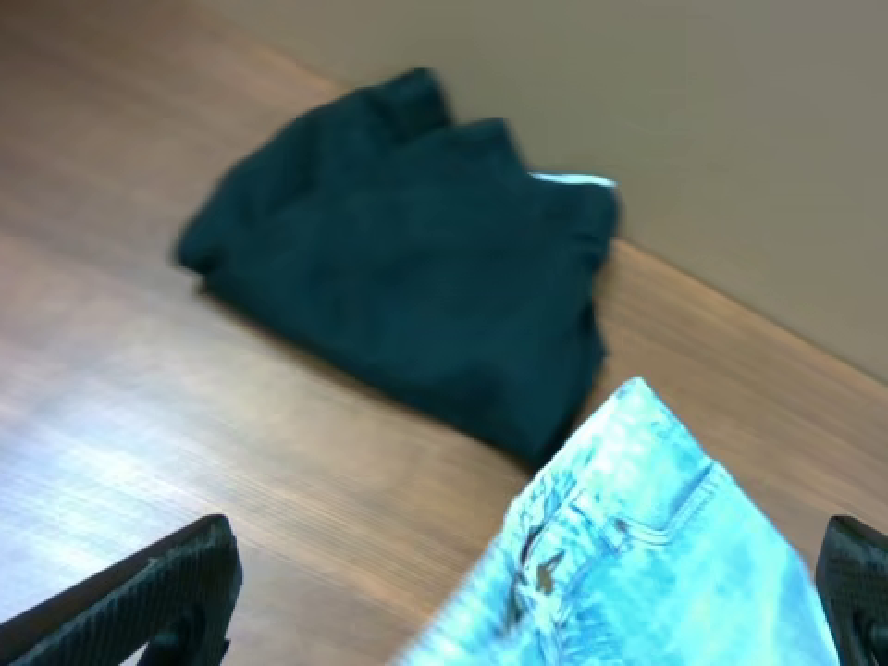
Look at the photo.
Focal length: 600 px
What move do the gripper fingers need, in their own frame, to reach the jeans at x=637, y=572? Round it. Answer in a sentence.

The arm brings its fingertips to the jeans by translating the gripper 7 cm right, 25 cm down and 22 cm forward.

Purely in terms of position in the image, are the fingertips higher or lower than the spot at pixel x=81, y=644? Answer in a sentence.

In the image, the fingertips appear higher than the spot at pixel x=81, y=644.

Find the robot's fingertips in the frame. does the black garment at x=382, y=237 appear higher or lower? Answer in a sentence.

The black garment at x=382, y=237 is higher in the frame.

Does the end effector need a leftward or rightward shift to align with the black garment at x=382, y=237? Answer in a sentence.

To grasp the black garment, the jaws have to slide left.

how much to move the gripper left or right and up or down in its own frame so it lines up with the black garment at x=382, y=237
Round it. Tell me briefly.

You'd move 11 cm left and 5 cm down.

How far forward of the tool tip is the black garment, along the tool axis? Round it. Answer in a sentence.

The approach depth from the fingertips to the black garment is about 34 cm.

